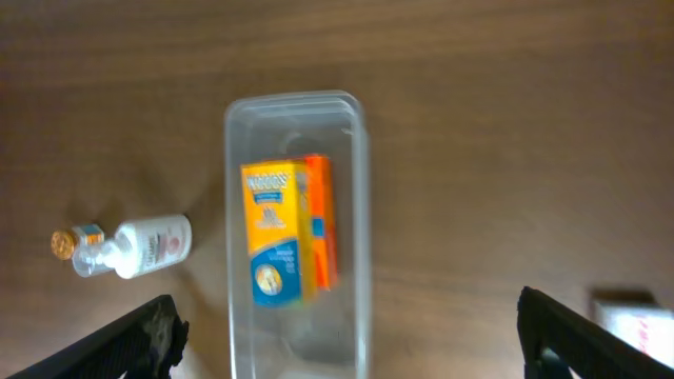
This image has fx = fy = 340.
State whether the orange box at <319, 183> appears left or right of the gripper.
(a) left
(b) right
a
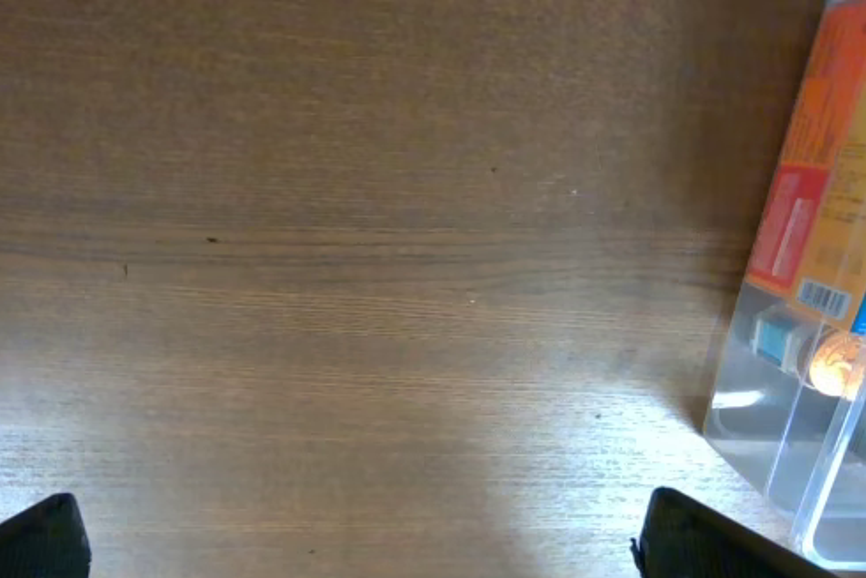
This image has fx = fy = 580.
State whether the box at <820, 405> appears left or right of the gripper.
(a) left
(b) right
b
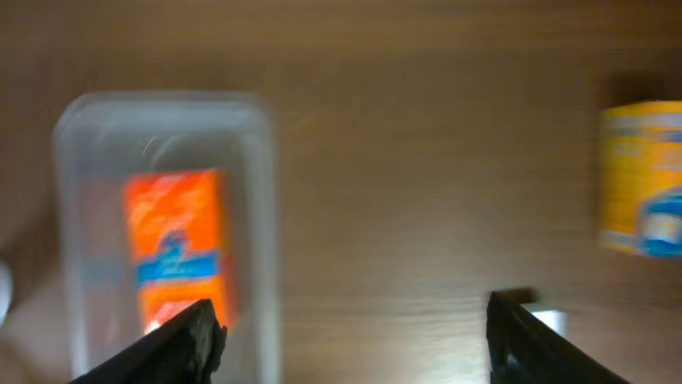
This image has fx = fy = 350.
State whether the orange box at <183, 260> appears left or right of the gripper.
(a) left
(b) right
a
